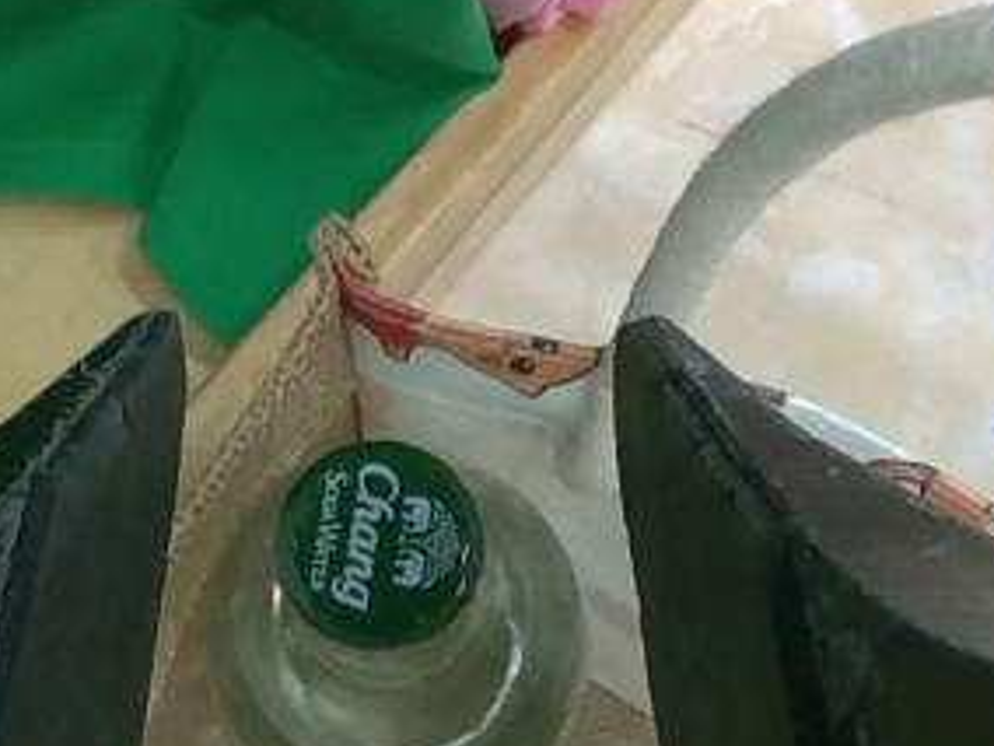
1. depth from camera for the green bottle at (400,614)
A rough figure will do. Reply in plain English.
0.17 m from the camera.
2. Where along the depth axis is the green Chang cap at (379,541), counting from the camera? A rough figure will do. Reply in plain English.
Depth: 0.17 m.
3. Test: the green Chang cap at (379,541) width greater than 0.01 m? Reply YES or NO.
YES
